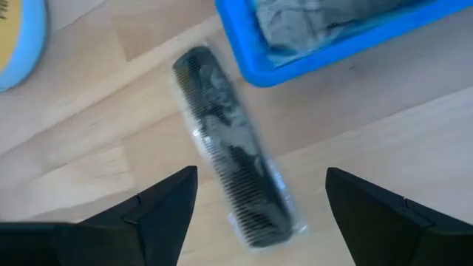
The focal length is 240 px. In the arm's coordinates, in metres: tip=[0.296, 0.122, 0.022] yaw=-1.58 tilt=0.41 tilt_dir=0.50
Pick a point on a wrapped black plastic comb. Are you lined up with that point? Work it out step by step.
Wrapped black plastic comb: pixel (230, 151)
Spot straight below the gripper: (267, 168)
Error right in the image ~ -0.022 m
Error up in the image ~ 0.010 m
Image right, in the arm's axes = (cos(yaw), sin(yaw)) = (cos(-1.58), sin(-1.58)) = (-0.009, -1.000)
Image up, in the arm's axes = (-sin(yaw), cos(yaw)) = (1.000, -0.009)
Move = error right * image right + error up * image up = -0.022 * (-0.009, -1.000) + 0.010 * (1.000, -0.009) = (0.010, 0.022) m
New position = tip + move = (0.296, 0.122) + (0.010, 0.022) = (0.306, 0.144) m
Length of the move = sqrt(0.010**2 + 0.022**2) = 0.024 m
Lined up (within 0.02 m)? 0.024 >= 0.02, so no
